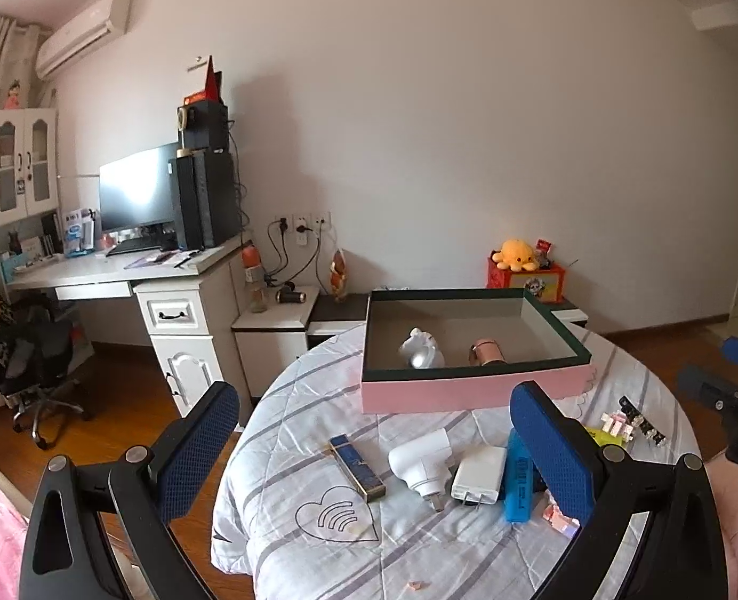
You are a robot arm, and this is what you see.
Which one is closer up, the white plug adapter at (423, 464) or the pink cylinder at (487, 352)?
It's the white plug adapter.
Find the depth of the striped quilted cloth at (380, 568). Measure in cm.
Estimated at 18.3 cm.
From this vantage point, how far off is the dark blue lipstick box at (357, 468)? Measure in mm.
Roughly 269 mm.
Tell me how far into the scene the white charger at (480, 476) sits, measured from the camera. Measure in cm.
23.1 cm or so.
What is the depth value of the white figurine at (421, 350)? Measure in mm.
I'd estimate 392 mm.
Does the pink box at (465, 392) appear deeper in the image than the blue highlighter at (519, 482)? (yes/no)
yes
